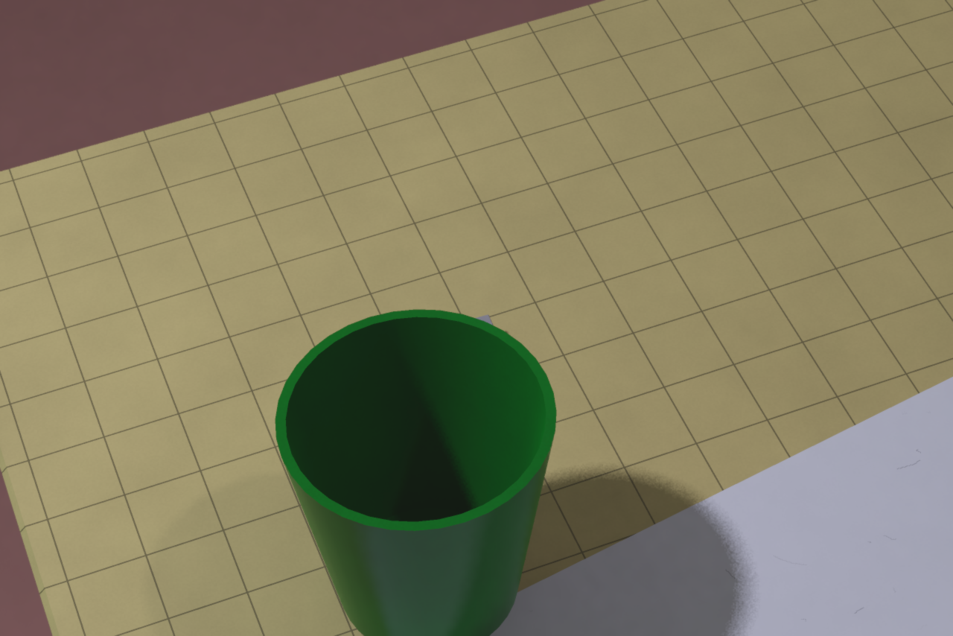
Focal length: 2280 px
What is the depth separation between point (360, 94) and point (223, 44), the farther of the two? 1.126 metres
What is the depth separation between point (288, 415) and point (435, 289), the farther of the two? 0.139 metres
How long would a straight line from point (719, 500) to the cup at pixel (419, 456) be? 0.097 metres
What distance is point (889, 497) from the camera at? 0.719 metres
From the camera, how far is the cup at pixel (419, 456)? 0.702 metres
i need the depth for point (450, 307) 0.778 metres
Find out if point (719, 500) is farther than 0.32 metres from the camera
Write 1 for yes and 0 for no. 1
